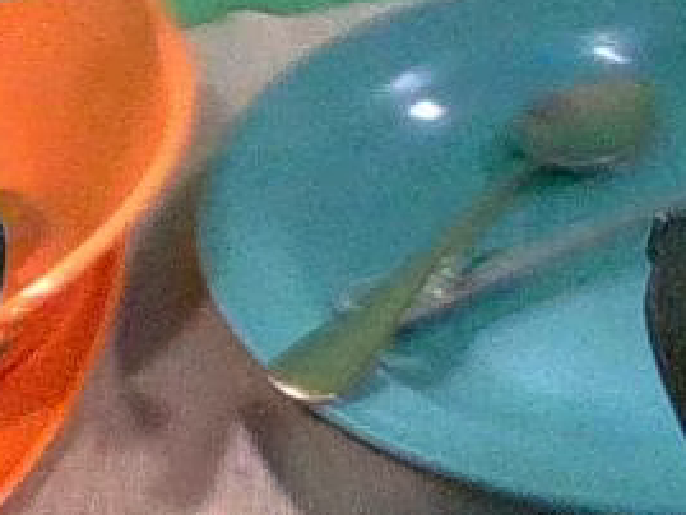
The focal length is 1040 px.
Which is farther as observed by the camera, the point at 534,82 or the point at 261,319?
the point at 534,82

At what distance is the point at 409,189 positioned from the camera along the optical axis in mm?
307

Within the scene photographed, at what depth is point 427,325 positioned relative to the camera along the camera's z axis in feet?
0.878

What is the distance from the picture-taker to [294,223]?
0.287 m

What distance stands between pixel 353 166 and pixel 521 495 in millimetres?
136

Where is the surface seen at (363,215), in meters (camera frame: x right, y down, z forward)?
(0.006, -0.012, 0.297)

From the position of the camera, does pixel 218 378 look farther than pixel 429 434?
Yes

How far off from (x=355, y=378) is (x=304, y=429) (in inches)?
1.26

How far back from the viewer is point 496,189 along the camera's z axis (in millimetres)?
298

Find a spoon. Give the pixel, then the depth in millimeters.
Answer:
(455, 235), 281 millimeters

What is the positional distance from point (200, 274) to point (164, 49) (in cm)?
7.0

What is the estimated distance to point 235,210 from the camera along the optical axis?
0.930 ft

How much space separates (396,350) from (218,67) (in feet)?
0.621

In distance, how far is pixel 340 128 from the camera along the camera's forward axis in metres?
0.316

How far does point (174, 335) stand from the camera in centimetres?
28.8

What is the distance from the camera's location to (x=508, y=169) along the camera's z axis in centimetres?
30.8

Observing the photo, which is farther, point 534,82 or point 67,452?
point 534,82

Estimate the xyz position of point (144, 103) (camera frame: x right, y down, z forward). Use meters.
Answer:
(-0.054, -0.042, 0.276)
